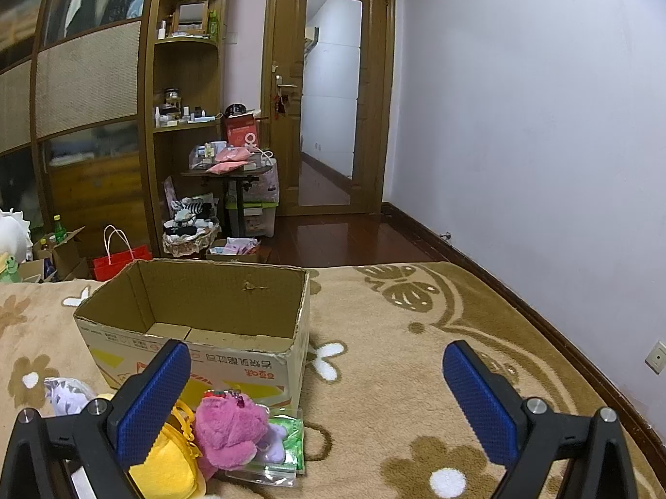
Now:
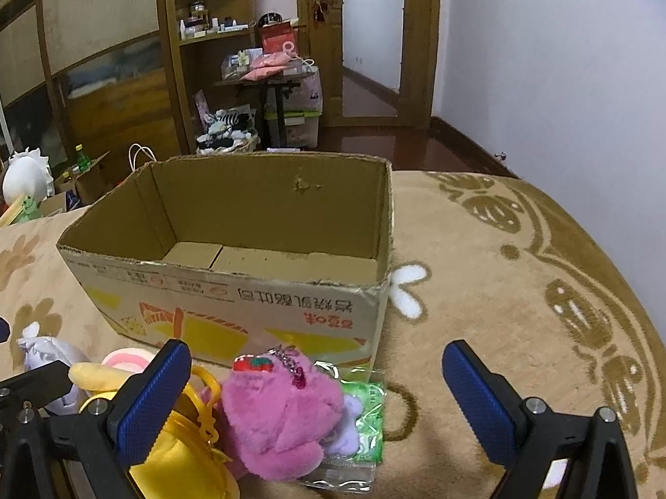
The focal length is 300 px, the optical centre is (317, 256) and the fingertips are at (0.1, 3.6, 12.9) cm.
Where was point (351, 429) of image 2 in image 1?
[279, 445]
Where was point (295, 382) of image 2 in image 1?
[238, 404]
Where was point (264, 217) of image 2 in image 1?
[222, 308]
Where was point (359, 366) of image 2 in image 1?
[284, 407]
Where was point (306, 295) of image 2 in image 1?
[245, 357]
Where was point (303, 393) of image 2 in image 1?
[243, 410]
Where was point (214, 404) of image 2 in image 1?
[192, 421]
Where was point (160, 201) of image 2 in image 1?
[145, 291]
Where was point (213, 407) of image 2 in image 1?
[192, 422]
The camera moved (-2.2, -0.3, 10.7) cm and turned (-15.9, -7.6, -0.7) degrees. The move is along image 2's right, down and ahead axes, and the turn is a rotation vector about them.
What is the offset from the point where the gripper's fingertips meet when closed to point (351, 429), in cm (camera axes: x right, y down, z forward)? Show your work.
In image 1: (279, 445)
Lens distortion: too large to triangulate
Depth ≈ 14.4 cm
Right of the camera ≈ 1.9 cm
Down from the camera ≈ 9.6 cm
Offset = (right, down, depth) − fingertips = (1.9, 9.6, 14.4) − (0.1, 3.6, 12.9) = (1.8, 6.0, 1.5) cm
Would closing now pinch that exact spot? no
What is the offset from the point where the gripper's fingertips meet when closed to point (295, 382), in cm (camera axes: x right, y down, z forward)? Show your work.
In image 1: (238, 404)
Lens distortion: too large to triangulate
Depth ≈ 11.7 cm
Right of the camera ≈ -0.9 cm
Down from the camera ≈ 5.3 cm
Offset = (right, down, depth) − fingertips = (-0.9, 5.3, 11.7) − (0.1, 3.6, 12.9) = (-1.0, 1.7, -1.2) cm
Would closing now pinch that exact spot? maybe
